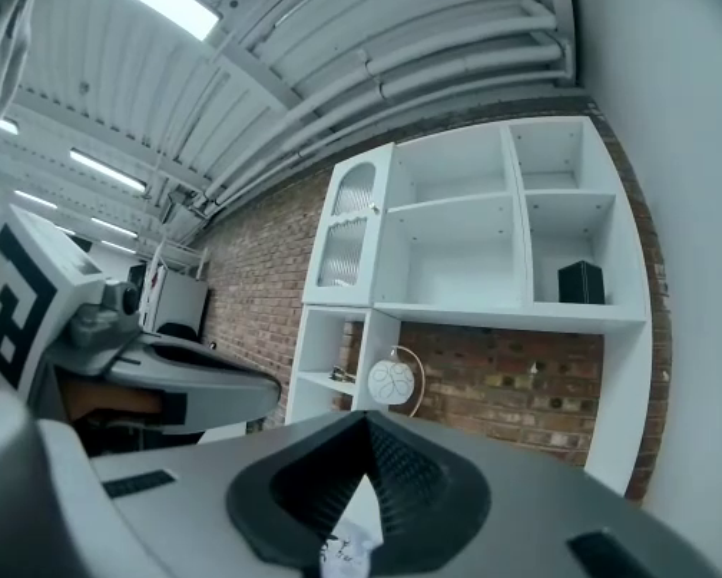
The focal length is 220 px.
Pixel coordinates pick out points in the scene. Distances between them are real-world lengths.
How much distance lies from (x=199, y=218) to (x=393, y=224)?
3607mm

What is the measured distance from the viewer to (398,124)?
1272 mm

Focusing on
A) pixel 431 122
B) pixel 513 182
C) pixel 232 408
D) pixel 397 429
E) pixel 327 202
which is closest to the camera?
pixel 397 429

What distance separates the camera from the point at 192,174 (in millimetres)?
2393

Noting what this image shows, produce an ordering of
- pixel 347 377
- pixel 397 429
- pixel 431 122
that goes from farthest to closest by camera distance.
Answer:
pixel 431 122 > pixel 347 377 > pixel 397 429

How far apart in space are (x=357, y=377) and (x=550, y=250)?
75.5 cm

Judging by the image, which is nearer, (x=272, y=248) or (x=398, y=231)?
(x=398, y=231)

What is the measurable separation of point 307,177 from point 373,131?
2.185 feet

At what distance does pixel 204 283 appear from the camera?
7.299 ft

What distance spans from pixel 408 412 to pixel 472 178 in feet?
3.266

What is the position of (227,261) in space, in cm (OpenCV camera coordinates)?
(-151.4, -32.4, 224.5)

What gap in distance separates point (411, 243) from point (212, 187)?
250.3 centimetres

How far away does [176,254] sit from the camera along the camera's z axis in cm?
273.4

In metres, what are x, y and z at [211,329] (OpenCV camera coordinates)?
(-1.609, 0.407, 2.044)

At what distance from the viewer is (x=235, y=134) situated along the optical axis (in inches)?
72.05

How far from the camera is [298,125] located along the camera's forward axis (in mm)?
1451

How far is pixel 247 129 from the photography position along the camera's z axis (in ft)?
5.850

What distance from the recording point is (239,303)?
1775 mm

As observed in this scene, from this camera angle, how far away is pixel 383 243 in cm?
68.1

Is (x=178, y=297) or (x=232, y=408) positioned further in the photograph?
(x=178, y=297)

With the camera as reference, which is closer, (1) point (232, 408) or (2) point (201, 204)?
(1) point (232, 408)

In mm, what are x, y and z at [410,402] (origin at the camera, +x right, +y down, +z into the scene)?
(189, 435, 752)

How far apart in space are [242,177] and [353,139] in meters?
1.233
